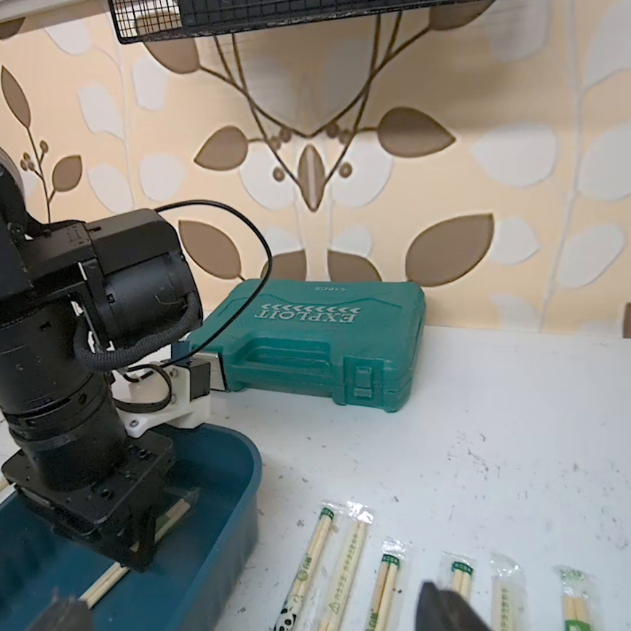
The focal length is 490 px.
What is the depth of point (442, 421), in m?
0.451
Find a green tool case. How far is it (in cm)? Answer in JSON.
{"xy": [323, 338], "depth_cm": 50.3}
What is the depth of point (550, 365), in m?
0.499
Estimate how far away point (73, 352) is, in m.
0.254
